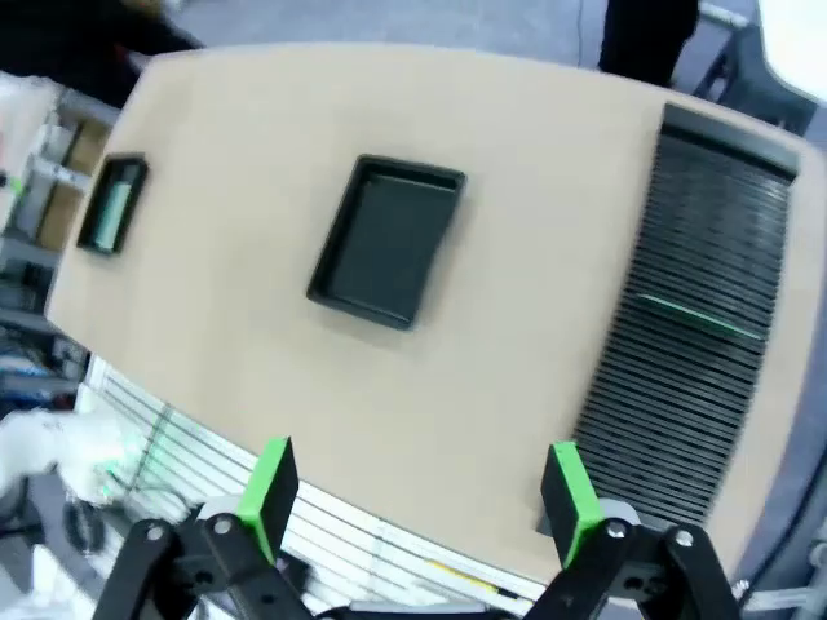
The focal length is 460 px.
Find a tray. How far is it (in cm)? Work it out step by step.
Location: (397, 206)
Opposite edges: (356, 315), (413, 163)
Size in the image = sqrt((413 - 356)**2 + (315 - 163)**2) = 162 px
Actual size ~ 18.9 cm
Distance from the camera = focal length * actual size / size in the image = 460 * 18.9 / 162 = 53.7 cm
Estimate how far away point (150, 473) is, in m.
0.759
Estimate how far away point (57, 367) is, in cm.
169.0
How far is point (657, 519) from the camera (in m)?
0.395
